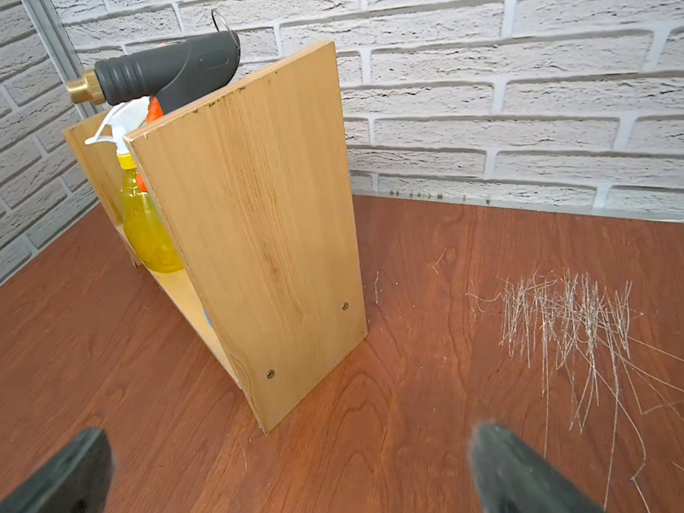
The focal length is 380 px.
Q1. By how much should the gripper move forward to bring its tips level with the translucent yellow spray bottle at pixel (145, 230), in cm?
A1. 32.8 cm

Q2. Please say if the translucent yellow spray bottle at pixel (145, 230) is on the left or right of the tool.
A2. Left

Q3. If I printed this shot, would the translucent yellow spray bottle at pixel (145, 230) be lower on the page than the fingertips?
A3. No

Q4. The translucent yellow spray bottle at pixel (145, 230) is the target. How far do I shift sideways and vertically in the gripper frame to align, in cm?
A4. 17.4 cm left / 10.8 cm down

